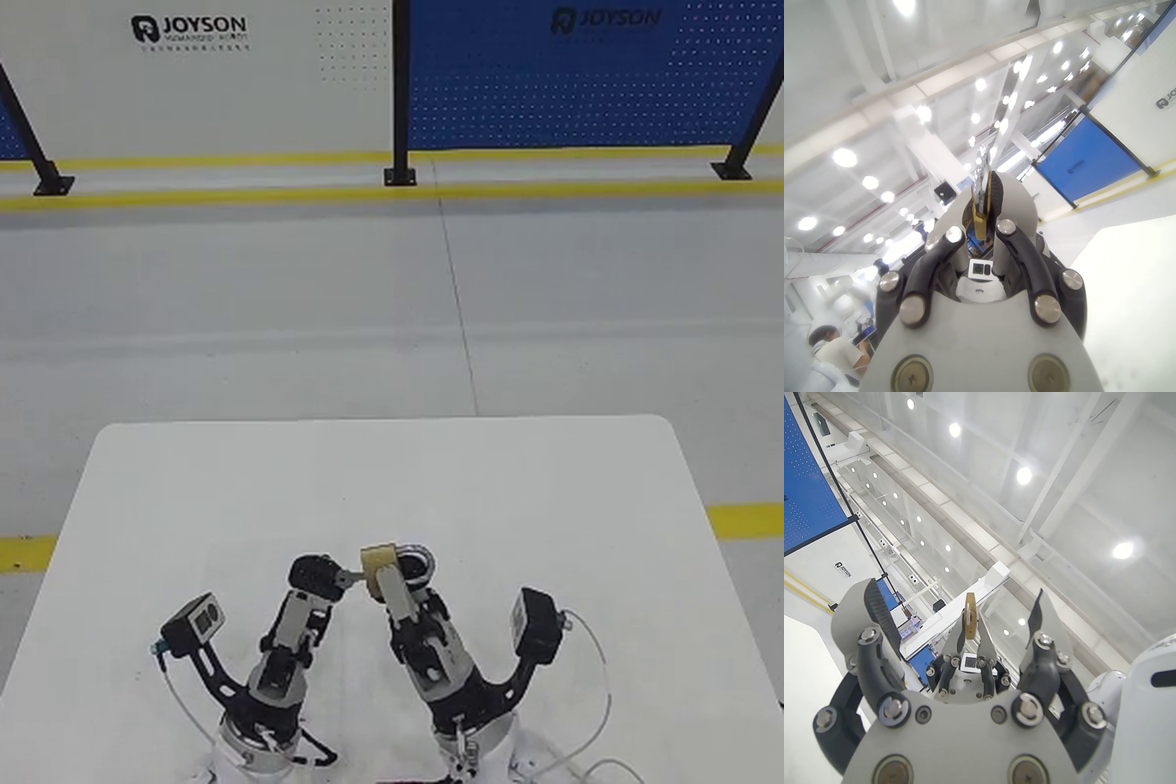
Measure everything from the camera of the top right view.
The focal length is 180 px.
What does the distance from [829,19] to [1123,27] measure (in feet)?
33.04

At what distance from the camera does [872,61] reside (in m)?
3.16

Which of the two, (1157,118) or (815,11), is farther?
(815,11)

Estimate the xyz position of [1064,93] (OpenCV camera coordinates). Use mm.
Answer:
(3409, -4121, 6827)

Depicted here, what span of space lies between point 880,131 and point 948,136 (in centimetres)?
200.9

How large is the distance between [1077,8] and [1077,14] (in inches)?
9.61

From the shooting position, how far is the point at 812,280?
541.3cm

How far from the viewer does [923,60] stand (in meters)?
3.67

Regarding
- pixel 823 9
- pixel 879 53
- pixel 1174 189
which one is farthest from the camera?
pixel 879 53

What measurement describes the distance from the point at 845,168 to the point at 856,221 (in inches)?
97.02

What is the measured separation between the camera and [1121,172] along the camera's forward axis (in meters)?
2.24

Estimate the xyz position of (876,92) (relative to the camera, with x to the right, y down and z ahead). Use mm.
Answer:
(-2131, -2095, 3526)

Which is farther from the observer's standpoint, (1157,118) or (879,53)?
(879,53)

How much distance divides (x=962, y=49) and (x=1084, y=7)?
17.001ft

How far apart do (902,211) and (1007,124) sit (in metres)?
5.04

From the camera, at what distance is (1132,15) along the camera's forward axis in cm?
597.4

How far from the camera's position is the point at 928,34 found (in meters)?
3.35

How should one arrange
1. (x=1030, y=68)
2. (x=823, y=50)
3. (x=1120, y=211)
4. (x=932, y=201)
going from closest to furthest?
(x=1120, y=211)
(x=823, y=50)
(x=1030, y=68)
(x=932, y=201)

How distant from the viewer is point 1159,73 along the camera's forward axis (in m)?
1.33

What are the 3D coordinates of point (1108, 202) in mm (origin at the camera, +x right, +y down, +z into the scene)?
(1736, 87, 2320)

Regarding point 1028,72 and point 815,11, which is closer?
point 815,11

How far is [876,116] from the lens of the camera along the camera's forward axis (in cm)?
339.6

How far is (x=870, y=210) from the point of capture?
6028 millimetres
